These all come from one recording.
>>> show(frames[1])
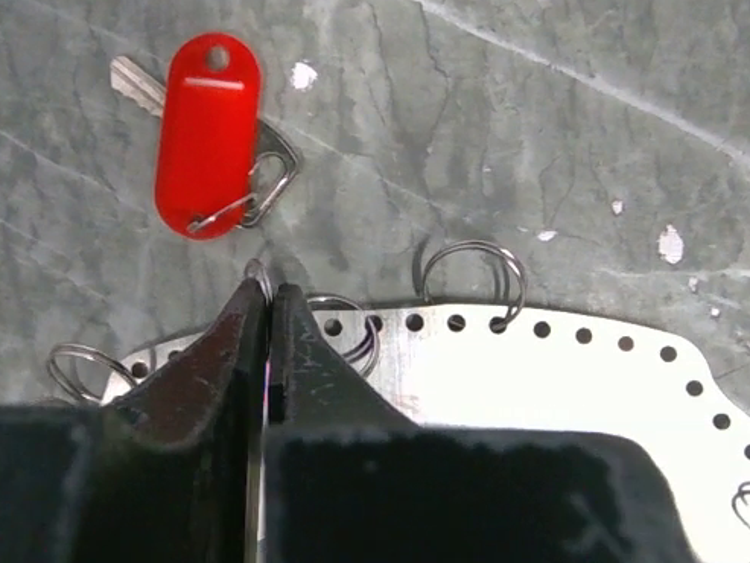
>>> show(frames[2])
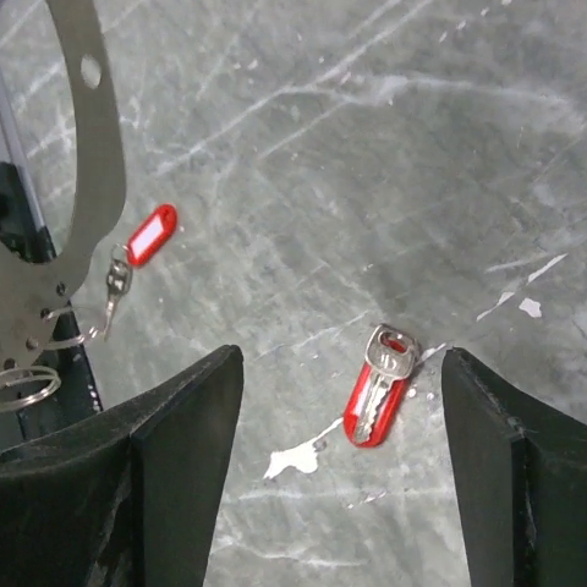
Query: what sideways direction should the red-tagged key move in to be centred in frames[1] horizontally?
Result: right
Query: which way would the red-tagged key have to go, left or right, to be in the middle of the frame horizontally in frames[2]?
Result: left
